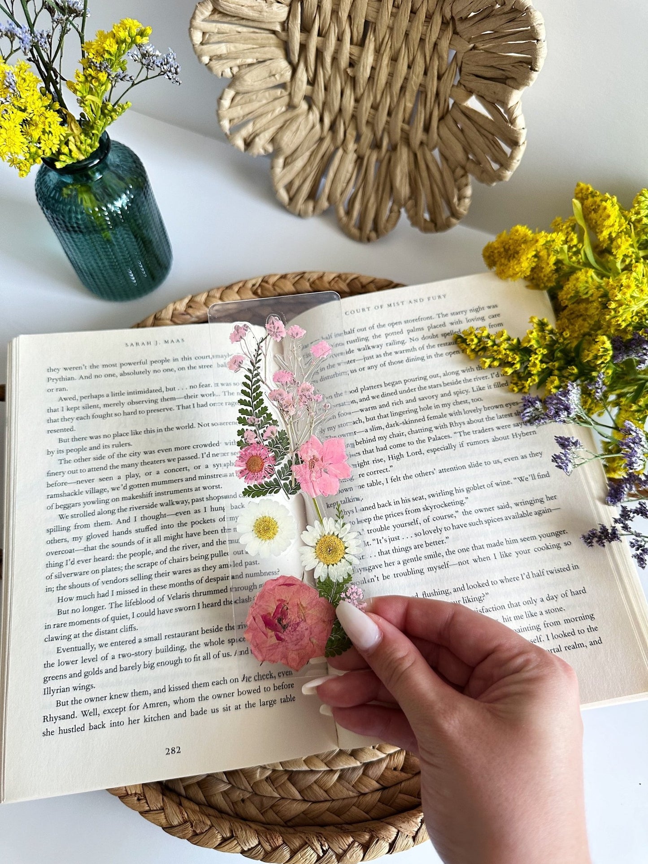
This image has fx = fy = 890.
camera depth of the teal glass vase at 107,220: 45.9 centimeters
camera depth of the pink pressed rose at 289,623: 40.0 centimeters
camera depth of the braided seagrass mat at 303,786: 41.0 centimeters
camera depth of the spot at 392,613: 40.3 centimeters
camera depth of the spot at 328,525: 41.5 centimeters
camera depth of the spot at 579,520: 43.3 centimeters
